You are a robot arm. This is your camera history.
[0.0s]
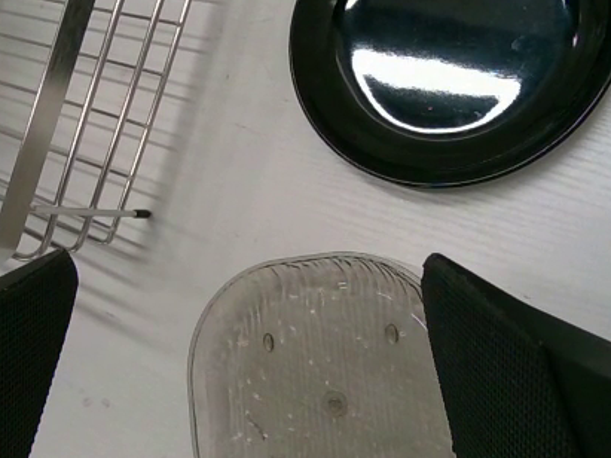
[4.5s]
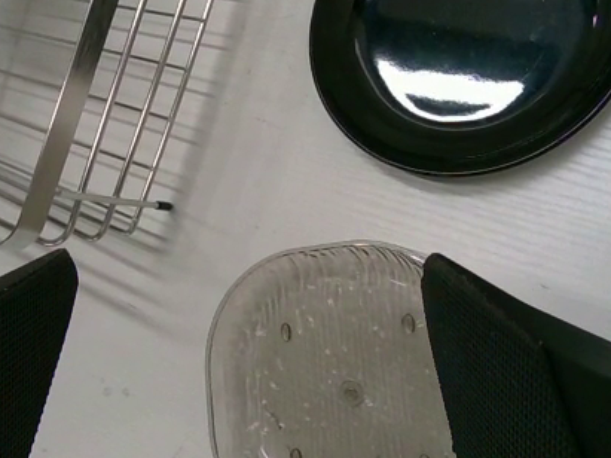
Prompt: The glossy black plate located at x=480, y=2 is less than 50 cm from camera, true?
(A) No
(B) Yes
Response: (B) Yes

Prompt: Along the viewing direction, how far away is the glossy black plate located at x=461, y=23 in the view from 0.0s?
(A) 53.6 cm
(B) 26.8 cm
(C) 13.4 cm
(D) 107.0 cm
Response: (B) 26.8 cm

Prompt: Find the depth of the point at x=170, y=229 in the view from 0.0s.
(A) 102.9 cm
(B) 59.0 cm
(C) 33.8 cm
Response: (C) 33.8 cm

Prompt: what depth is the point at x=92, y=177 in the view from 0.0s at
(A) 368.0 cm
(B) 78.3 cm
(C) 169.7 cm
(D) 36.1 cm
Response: (D) 36.1 cm

